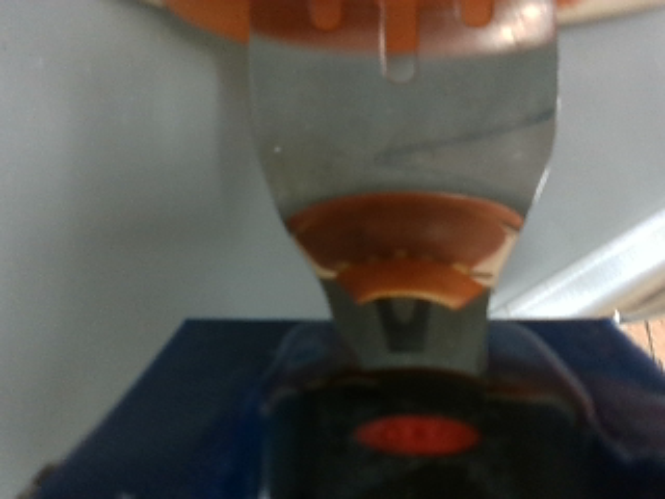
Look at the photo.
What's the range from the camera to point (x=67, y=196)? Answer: It's 13.5 centimetres away.
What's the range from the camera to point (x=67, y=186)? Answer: It's 13.5 centimetres away.
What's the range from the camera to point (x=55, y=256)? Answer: It's 13.9 centimetres away.
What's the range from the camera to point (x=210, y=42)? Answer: It's 13.5 centimetres away.
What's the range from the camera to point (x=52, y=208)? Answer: It's 13.5 centimetres away.
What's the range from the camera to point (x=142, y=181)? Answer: It's 13.8 centimetres away.
